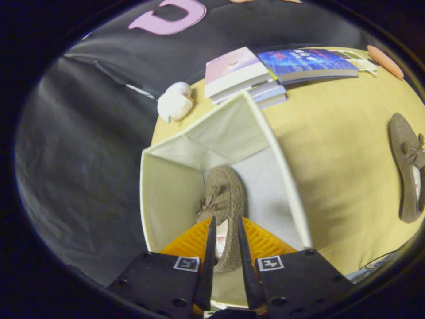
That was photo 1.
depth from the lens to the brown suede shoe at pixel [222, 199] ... 25 centimeters
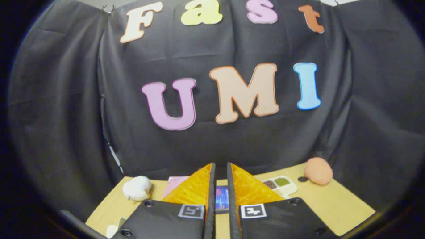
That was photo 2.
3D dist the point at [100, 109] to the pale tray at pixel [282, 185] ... 117 centimeters
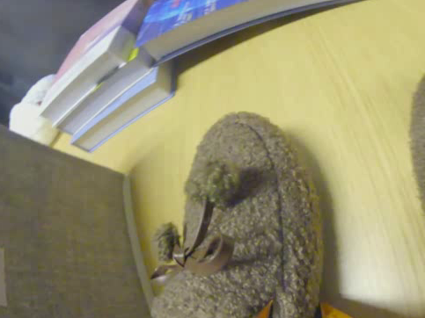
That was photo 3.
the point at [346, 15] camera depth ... 25 centimeters
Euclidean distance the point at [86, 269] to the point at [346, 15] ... 36 centimeters
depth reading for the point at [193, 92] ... 32 centimeters
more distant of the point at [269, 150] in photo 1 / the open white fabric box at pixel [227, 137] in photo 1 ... The point at [269, 150] in photo 1
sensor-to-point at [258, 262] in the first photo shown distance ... 6 centimeters
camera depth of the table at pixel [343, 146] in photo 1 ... 19 centimeters
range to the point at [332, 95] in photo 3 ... 21 centimeters
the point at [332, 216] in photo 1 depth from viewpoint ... 17 centimeters
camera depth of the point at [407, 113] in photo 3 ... 16 centimeters
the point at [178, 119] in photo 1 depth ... 58 centimeters
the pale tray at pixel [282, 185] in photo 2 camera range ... 58 centimeters
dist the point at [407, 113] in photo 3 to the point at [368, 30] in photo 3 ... 12 centimeters
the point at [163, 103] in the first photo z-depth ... 46 centimeters
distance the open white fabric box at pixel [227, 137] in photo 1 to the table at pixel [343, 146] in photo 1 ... 23 centimeters
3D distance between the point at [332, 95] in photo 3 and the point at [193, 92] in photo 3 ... 16 centimeters
